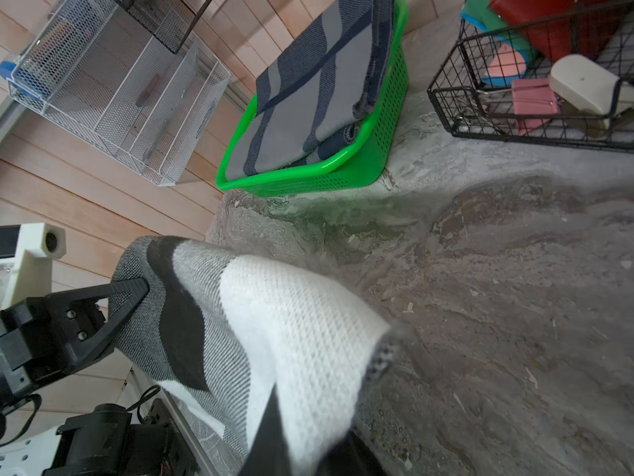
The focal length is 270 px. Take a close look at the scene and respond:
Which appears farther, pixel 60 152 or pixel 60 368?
pixel 60 152

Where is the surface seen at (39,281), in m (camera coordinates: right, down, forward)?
(-0.260, 0.038, 0.238)

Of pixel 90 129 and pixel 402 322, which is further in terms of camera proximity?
pixel 90 129

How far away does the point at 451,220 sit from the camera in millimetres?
295

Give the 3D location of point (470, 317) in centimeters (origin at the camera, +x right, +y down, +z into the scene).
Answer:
(13.8, 6.7, 24.7)

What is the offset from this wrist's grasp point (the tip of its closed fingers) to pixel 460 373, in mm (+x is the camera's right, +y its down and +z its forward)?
(126, 58, 140)

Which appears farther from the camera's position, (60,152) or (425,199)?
(60,152)

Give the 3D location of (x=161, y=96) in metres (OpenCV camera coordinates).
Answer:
(-0.365, -0.310, 0.605)

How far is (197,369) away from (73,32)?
0.630 meters

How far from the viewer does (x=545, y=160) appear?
258mm

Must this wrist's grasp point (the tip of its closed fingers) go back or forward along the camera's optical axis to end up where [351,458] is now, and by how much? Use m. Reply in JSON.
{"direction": "back", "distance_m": 0.036}

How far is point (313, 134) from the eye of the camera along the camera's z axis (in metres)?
0.329

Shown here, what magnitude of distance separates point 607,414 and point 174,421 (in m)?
0.534

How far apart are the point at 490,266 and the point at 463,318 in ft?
0.168

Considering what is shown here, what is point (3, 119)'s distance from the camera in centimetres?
46.4

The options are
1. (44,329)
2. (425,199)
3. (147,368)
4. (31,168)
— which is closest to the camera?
(44,329)

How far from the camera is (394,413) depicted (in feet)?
0.837

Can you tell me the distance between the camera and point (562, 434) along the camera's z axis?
18.6 centimetres

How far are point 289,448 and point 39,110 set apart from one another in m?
0.705

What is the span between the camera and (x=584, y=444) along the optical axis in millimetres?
179

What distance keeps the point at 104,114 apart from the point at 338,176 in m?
0.522

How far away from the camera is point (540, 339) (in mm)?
211

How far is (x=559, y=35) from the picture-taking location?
0.241 metres

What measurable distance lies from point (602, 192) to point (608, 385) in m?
0.135

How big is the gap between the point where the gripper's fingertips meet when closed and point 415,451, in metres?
0.202

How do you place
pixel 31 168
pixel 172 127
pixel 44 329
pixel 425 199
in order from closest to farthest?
pixel 44 329 < pixel 425 199 < pixel 31 168 < pixel 172 127

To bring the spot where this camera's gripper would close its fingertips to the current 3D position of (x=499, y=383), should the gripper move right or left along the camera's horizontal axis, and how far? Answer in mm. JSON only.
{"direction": "right", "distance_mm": 146}
